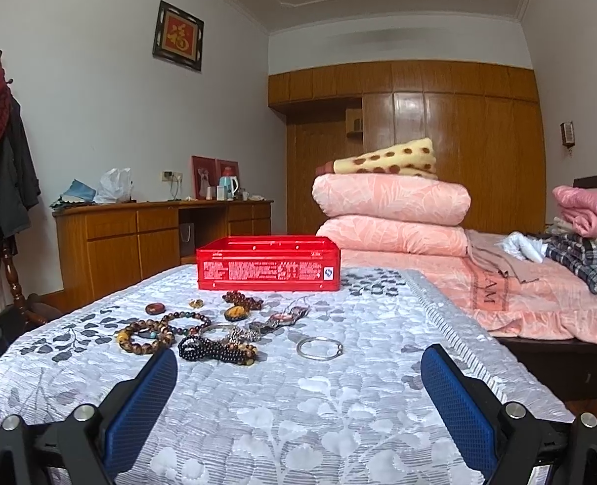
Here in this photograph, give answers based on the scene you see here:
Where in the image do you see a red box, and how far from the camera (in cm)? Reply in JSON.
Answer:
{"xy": [268, 269], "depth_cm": 49.2}

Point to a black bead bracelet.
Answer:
(205, 349)

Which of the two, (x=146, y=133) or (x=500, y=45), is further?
(x=500, y=45)

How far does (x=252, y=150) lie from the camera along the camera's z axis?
12.349 ft

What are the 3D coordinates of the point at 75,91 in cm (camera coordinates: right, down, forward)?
(-157.3, -110.5, 152.4)

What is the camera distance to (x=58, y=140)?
148.3 cm

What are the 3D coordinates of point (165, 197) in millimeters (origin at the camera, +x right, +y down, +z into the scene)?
(-1173, -410, 2498)

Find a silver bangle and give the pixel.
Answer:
(320, 348)

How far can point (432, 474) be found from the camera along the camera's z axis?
0.394ft

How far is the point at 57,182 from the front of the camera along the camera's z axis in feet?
4.983

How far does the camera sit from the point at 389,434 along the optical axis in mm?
158

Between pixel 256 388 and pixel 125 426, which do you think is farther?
pixel 256 388

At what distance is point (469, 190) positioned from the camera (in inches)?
123.14

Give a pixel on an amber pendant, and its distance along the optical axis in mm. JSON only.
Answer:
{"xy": [235, 313], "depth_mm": 378}

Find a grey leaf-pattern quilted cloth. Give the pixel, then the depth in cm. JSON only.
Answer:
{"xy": [324, 428], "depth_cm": 16.8}

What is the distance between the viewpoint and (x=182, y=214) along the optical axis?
2.380m

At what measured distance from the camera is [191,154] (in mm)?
2767

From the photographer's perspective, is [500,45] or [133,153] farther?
[500,45]

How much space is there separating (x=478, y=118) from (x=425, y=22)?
1.534m

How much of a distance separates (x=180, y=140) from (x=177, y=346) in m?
2.743

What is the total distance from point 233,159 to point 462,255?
2.899 m

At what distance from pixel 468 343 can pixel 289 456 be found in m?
0.230
